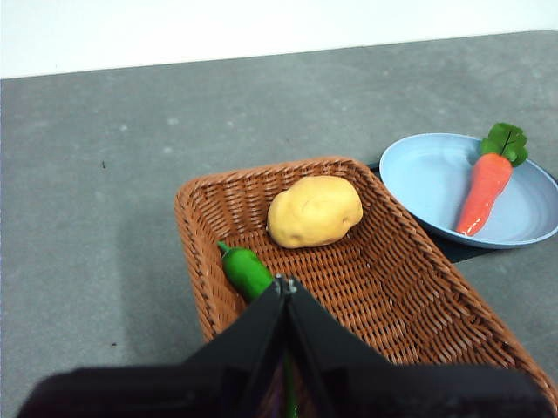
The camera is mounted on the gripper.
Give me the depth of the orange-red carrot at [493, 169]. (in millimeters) 474
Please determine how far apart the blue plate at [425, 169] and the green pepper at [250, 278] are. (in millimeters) 301
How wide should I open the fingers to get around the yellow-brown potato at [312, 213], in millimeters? 87
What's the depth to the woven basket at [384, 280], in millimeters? 354
